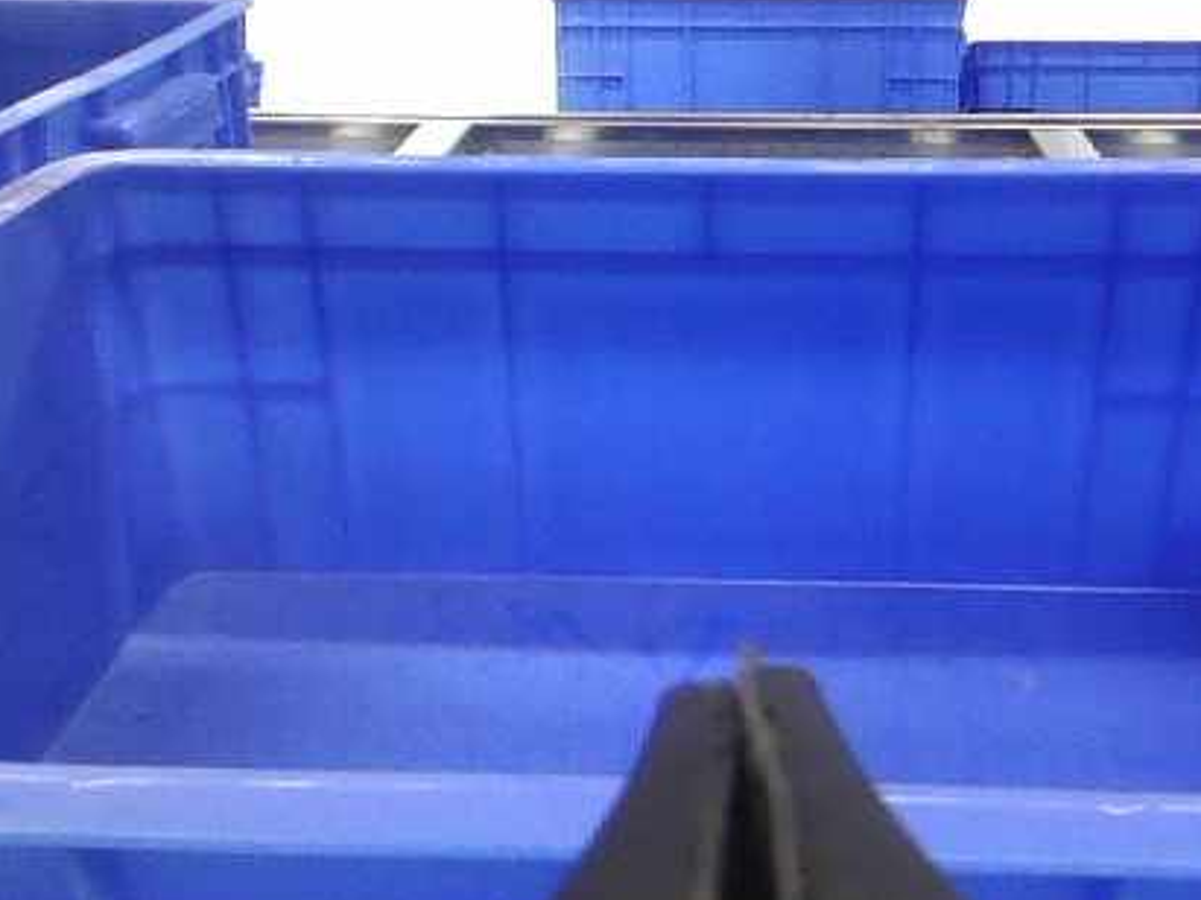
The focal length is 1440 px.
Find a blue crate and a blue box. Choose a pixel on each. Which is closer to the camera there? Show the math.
Blue crate: pixel (635, 51), depth ≈ 151.3 cm
Blue box: pixel (258, 577), depth ≈ 53.5 cm
Comparison: 53.5 < 151.3
Answer: blue box
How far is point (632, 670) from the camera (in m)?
0.48
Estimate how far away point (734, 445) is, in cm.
50.9
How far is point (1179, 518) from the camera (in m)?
0.51
